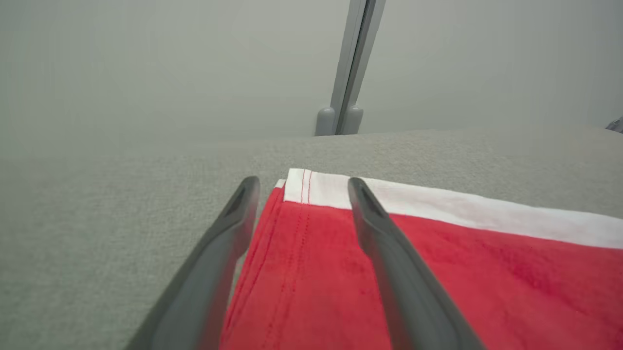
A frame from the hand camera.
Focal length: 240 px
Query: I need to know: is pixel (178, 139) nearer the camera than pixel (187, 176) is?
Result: no
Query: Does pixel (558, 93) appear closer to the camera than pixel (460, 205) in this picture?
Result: no
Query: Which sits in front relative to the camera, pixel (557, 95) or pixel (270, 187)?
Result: Looks like pixel (270, 187).
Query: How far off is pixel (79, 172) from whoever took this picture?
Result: It's roughly 186 mm from the lens.
